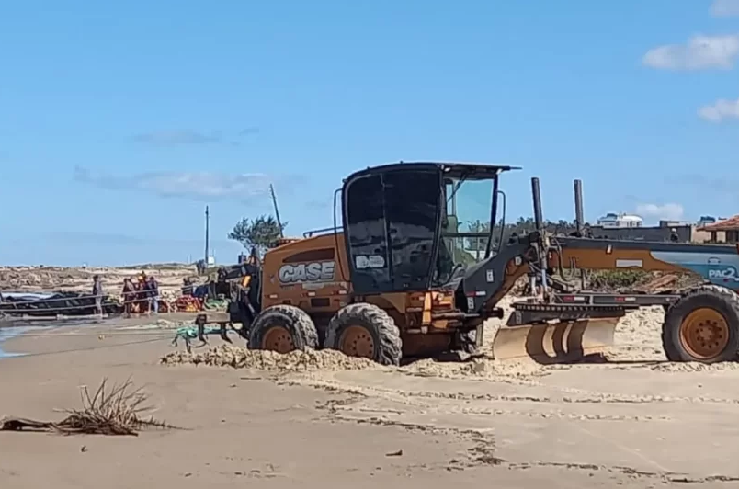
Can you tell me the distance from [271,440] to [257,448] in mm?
427

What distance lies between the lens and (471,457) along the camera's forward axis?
9005 millimetres

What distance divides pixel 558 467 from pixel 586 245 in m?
8.14

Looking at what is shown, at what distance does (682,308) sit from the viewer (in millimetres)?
15437

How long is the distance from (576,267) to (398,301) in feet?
8.08

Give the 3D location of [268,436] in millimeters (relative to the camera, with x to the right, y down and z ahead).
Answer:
(-832, 1584, 10409)

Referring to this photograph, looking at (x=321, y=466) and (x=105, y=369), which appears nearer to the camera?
(x=321, y=466)

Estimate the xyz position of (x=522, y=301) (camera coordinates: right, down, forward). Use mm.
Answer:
(2094, 774, 17125)

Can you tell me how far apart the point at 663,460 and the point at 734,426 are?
1897 mm

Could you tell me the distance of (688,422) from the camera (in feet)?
35.2

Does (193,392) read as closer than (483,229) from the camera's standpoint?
Yes

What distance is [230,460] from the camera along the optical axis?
9.01 metres

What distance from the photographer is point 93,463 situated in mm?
8865

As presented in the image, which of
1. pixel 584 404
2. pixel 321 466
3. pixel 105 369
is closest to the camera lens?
pixel 321 466

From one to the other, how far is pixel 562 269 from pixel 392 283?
2.36 m

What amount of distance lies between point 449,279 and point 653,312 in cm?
785

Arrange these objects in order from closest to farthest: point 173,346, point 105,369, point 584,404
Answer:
point 584,404, point 105,369, point 173,346

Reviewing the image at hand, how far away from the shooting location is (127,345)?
27082 millimetres

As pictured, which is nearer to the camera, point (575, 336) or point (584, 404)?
point (584, 404)

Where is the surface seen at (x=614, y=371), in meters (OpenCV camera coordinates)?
(3.00, 1.56, 15.32)

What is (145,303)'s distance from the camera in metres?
42.4

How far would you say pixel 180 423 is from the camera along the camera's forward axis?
11.5 meters

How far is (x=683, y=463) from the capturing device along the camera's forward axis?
8.59m
